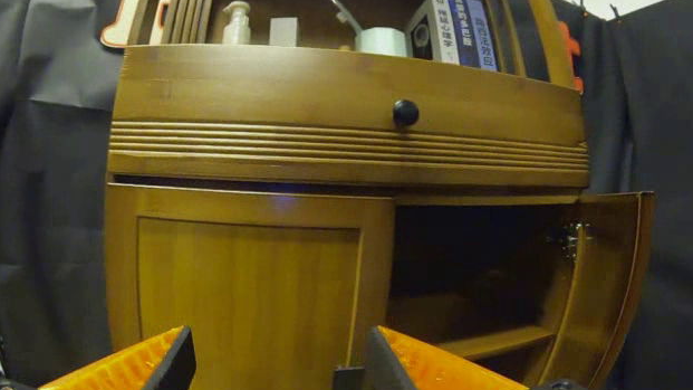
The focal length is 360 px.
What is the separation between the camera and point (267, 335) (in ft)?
1.016

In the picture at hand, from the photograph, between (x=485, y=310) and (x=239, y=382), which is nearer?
(x=239, y=382)

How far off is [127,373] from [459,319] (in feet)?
1.643

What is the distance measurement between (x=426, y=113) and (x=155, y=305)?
32.9cm

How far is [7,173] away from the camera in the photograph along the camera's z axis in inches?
17.04

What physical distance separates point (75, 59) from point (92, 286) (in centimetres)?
56.4

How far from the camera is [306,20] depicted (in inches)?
24.47

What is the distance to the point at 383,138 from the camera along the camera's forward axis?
32.1 centimetres

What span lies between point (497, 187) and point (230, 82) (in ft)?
0.943

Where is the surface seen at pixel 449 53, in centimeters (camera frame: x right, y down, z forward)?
(17.4, -25.1, 51.8)

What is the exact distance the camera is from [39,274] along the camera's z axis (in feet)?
1.646

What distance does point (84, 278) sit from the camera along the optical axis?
1.925ft

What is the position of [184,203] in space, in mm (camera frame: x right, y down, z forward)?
(-137, 10, 282)

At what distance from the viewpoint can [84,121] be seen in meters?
0.577

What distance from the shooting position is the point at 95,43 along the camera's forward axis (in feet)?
1.863

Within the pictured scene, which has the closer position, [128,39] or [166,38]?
[128,39]

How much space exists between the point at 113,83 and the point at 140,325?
1.978 feet

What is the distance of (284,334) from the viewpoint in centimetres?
31.3

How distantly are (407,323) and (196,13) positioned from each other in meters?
0.678

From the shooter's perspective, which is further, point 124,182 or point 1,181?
point 1,181

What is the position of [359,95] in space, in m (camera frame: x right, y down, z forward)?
(0.014, -0.102, 0.314)
